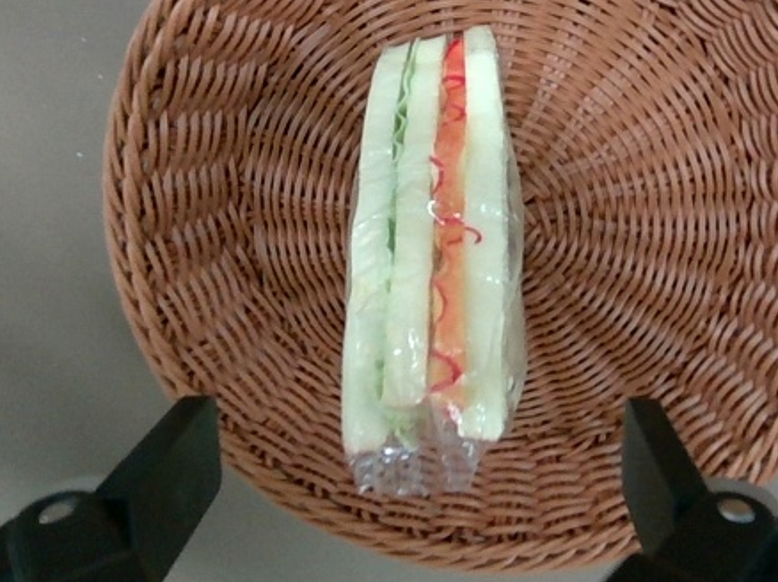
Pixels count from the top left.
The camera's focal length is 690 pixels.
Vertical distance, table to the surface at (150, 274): 49 millimetres
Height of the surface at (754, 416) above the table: 50 millimetres
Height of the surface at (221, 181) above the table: 18 millimetres
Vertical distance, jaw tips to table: 152 millimetres
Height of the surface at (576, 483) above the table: 34 millimetres
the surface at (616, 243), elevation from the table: 16 millimetres
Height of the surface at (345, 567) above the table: 0 millimetres
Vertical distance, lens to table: 297 millimetres
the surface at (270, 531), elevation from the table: 0 millimetres
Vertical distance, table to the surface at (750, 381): 39 millimetres
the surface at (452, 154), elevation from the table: 74 millimetres
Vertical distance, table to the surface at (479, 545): 54 millimetres
